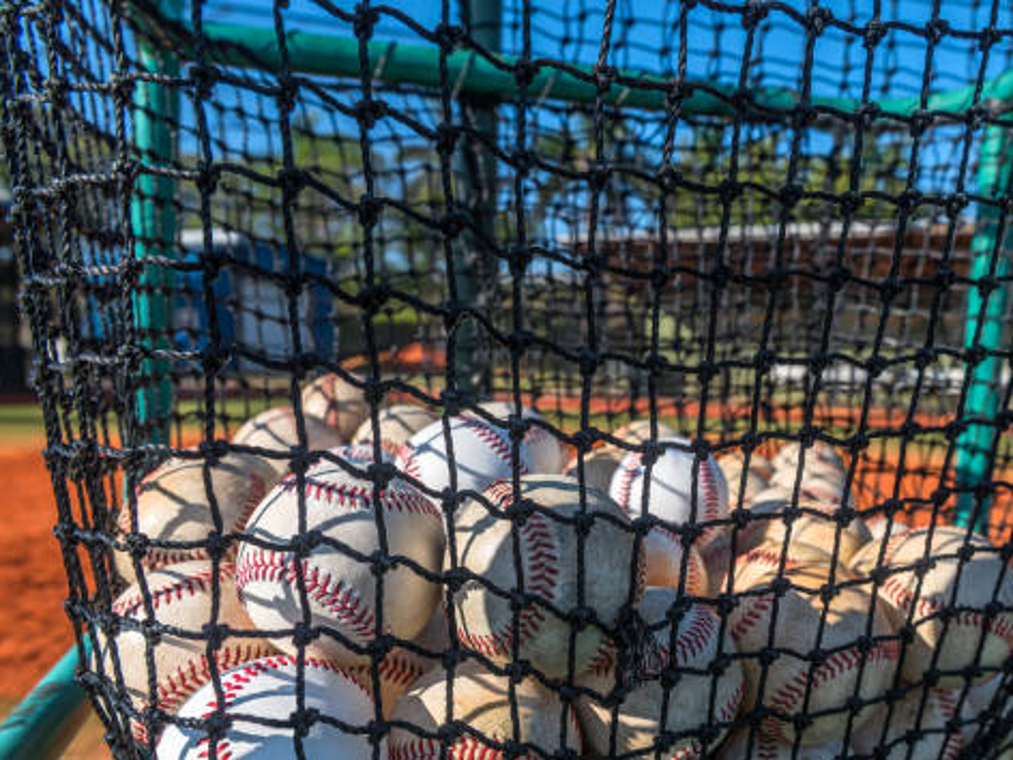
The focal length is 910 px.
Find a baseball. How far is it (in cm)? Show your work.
Pixel: (342, 563)
Endpoints: (237, 578), (443, 546)
Size in the image = sqrt((443 - 237)**2 + (578 - 546)**2) = 208 px
Physical size ~ 7.4 cm
Depth = focal length * physical size / size in the image = 910 * 7.4 / 208 = 32.4 cm
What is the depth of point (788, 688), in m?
0.370
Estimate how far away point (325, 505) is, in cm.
33.0
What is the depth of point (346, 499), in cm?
33.2
